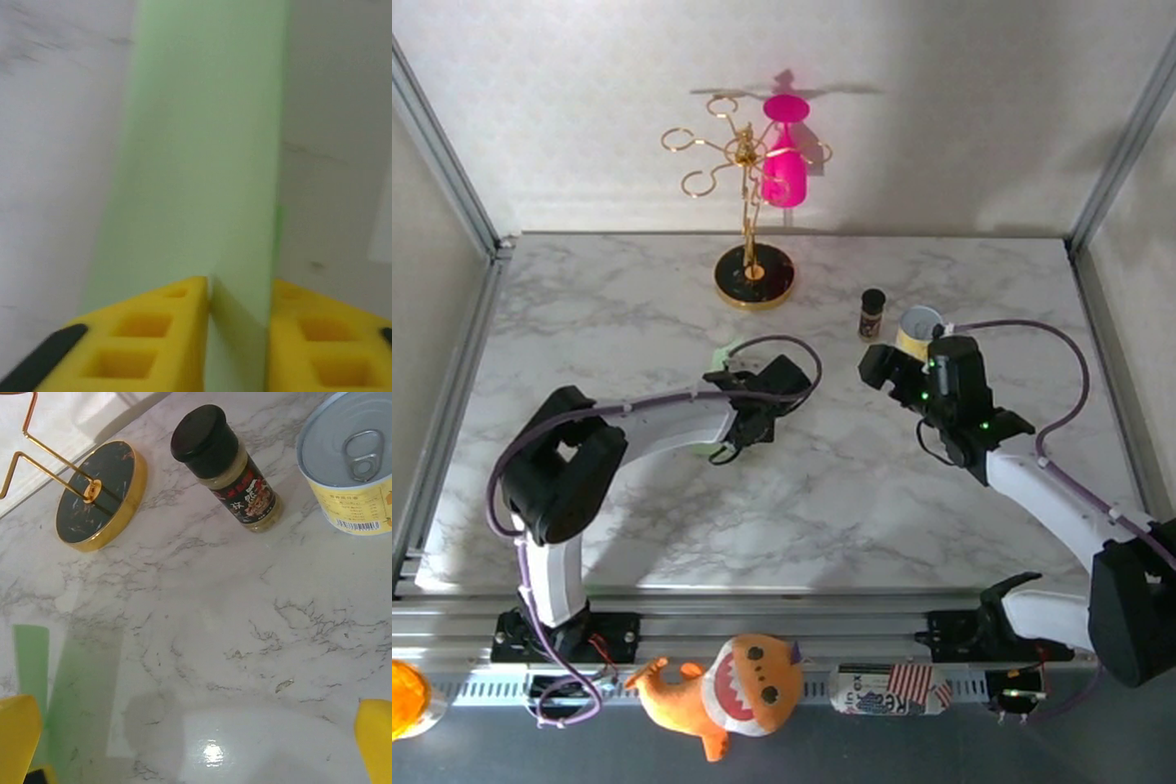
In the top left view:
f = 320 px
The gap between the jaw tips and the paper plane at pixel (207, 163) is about 5.3cm.
